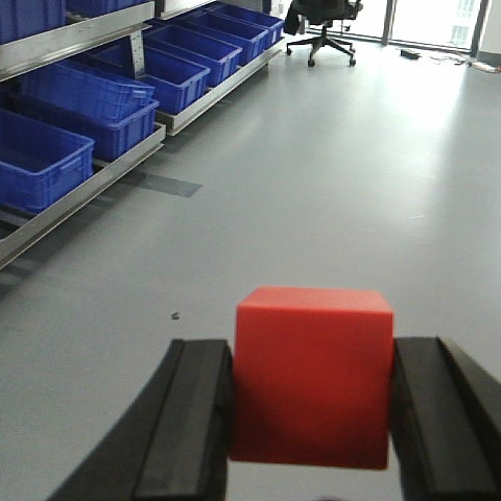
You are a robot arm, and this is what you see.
the red cube breadth: 0.03 metres
the red cube distance from viewpoint: 0.11 metres
